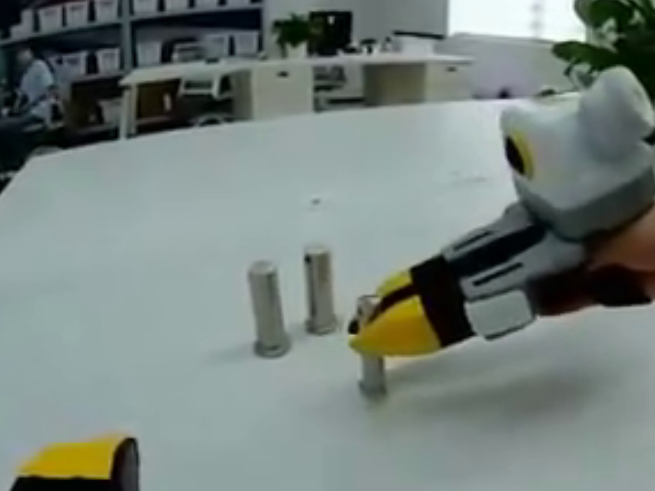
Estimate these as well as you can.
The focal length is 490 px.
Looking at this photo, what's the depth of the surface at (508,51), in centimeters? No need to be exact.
347
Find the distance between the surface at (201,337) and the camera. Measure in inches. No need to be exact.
14
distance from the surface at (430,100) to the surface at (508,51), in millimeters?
854
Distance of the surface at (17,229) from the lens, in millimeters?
569
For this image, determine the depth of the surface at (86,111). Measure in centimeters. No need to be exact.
460
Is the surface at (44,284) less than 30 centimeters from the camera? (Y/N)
N
